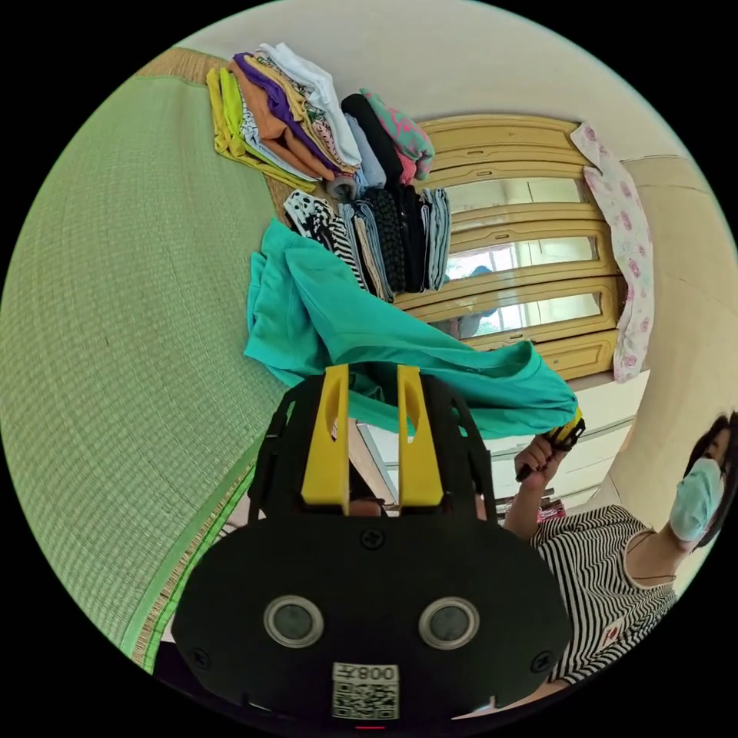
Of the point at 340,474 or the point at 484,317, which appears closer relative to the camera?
the point at 340,474

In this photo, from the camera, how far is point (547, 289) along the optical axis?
1143mm

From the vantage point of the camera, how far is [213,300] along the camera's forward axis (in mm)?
238

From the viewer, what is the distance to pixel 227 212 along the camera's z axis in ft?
0.846

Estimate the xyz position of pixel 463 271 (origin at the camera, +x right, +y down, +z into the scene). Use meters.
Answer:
(0.599, -0.687, 1.265)

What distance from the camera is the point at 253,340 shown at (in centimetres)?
26.0

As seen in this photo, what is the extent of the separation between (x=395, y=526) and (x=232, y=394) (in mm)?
280

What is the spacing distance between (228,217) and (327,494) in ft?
1.435

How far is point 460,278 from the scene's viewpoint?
4.165 feet

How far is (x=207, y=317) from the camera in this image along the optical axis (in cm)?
22.7

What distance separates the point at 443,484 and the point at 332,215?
70.3cm

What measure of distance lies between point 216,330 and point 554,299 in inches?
73.11

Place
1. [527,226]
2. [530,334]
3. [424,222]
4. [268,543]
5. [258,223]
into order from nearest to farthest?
1. [268,543]
2. [258,223]
3. [424,222]
4. [527,226]
5. [530,334]

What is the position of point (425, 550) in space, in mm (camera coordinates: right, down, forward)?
(13, 45, 43)

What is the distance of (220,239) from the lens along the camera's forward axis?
9.78 inches

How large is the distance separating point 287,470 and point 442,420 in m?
0.064

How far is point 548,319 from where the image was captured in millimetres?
1257

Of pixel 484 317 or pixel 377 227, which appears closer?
pixel 377 227

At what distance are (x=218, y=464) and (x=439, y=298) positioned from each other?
1.455m

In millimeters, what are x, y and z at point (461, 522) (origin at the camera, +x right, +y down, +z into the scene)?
(24, 41, 49)

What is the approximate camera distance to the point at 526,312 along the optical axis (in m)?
1.283

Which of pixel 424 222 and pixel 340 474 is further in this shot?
pixel 424 222

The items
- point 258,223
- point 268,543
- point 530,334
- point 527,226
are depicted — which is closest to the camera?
point 268,543
